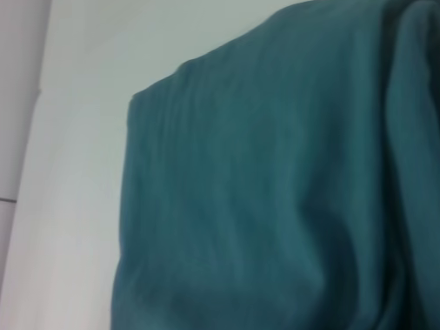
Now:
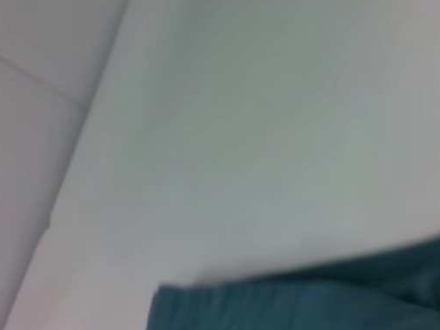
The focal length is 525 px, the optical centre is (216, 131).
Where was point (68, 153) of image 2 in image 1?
[43, 18]
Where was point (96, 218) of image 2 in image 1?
[82, 72]
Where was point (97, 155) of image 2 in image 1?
[71, 11]
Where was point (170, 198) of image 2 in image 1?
[147, 30]
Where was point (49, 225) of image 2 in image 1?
[40, 93]
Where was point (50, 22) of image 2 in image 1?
out of view
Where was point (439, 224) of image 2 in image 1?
out of view
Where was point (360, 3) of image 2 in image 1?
out of view
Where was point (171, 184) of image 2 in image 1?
[146, 15]
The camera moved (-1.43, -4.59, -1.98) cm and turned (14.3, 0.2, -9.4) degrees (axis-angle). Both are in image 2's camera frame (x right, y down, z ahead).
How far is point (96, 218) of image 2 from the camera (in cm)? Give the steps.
Same point in image 1: (82, 72)
Lens distortion: small
With the camera's turn undone = (82, 72) rotated by (-14.3, -0.2, 9.4) degrees = (81, 182)
Parallax in y = 182 - 218 = -36 px
Pixels from centre = 182 - 131 = 51 px
Depth = (focal length · move down - pixels from centre · move ahead) / parallax = (525 · (-4.59) - 51 · (-1.98)) / (-36) = (-2409.75 - (-100.98)) / (-36) = -2308.77 / (-36) = 64.1 cm
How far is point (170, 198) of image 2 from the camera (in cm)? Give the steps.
Same point in image 1: (147, 30)
Lens distortion: small
With the camera's turn undone = (147, 30) rotated by (-14.3, -0.2, 9.4) degrees = (153, 152)
Parallax in y = 152 - 198 = -46 px
Pixels from centre = 152 - 131 = 21 px
Depth = (focal length · move down - pixels from centre · move ahead) / parallax = (525 · (-4.59) - 21 · (-1.98)) / (-46) = (-2409.75 - (-41.58)) / (-46) = -2368.17 / (-46) = 51.5 cm
